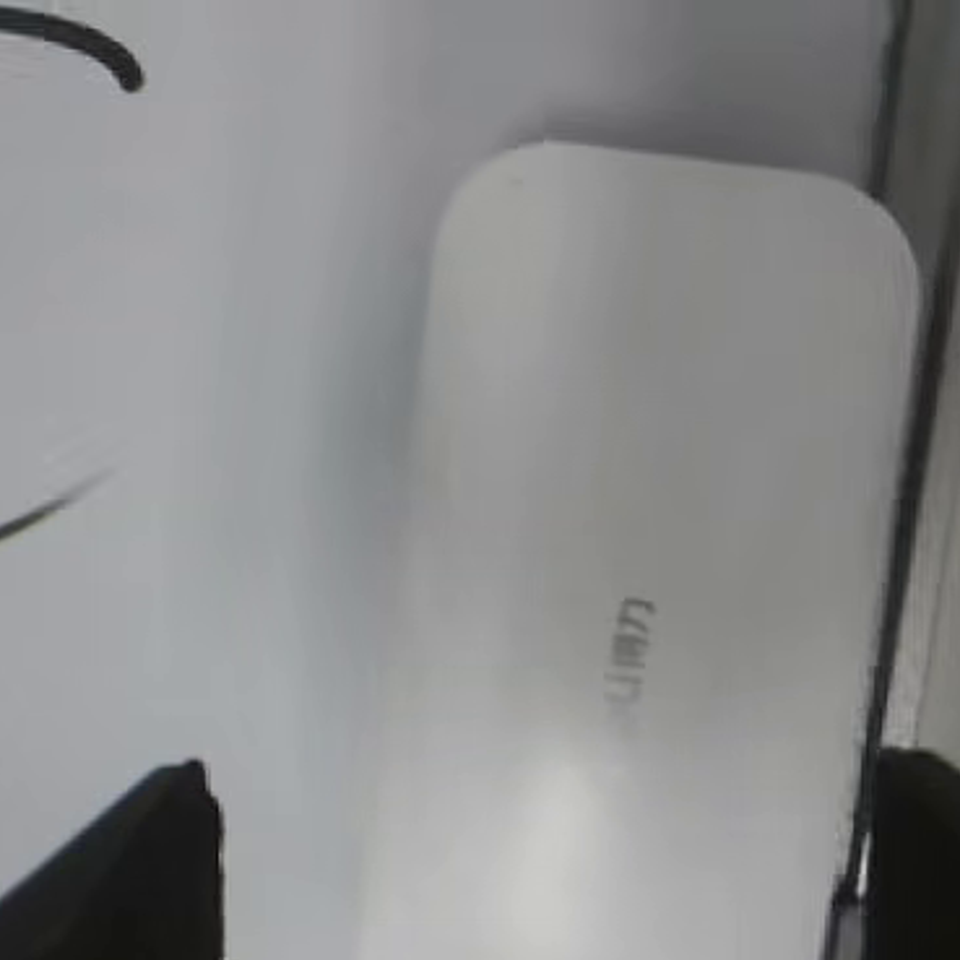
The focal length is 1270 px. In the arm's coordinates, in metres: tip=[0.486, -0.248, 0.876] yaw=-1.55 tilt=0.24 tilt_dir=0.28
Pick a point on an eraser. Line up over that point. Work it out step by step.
Eraser: at (620, 628)
Spot straight below the gripper: (551, 718)
Error right in the picture ≈ 0.008 m
Error up in the picture ≈ 0.012 m
Picture right, in the arm's axes = (cos(yaw), sin(yaw)) = (cos(-1.55), sin(-1.55)) = (0.021, -1.000)
Picture up, in the arm's axes = (-sin(yaw), cos(yaw)) = (1.000, 0.021)
Move = error right × picture right + error up × picture up = 0.008 × (0.021, -1.000) + 0.012 × (1.000, 0.021) = (0.012, -0.008) m
Goal = tip + move = (0.486, -0.248) + (0.012, -0.008) = (0.498, -0.256) m
Distance to move = √(0.012² + (-0.008)²) = 0.014 m
Lined up before the move (within 0.02 m)? 0.014 < 0.02, so yes
